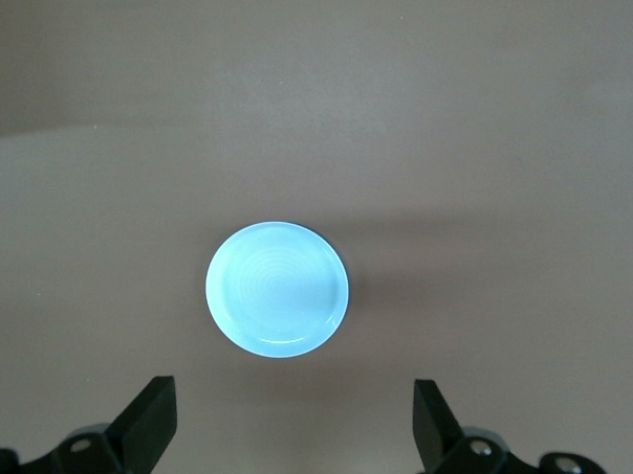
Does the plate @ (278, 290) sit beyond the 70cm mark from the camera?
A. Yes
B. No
B
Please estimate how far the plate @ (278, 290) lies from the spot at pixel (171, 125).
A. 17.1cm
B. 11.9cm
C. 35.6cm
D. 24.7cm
D
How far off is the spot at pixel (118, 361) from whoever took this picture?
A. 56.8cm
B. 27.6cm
A
